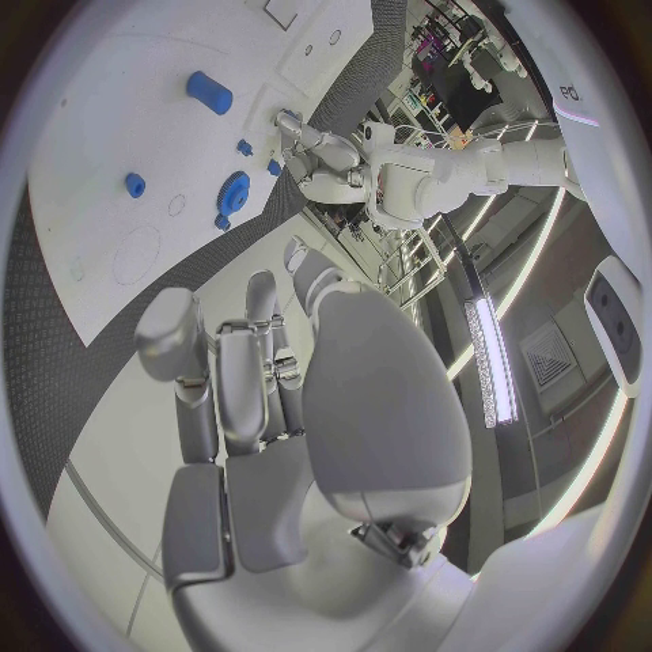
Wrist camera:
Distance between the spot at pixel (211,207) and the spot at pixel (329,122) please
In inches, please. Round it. 13 in
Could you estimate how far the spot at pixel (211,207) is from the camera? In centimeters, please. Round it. 22 cm
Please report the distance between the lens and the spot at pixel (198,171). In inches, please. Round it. 6 in
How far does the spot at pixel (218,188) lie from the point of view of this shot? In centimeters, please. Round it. 20 cm
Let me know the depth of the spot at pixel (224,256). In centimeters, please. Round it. 39 cm
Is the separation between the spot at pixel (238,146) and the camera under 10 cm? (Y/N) N
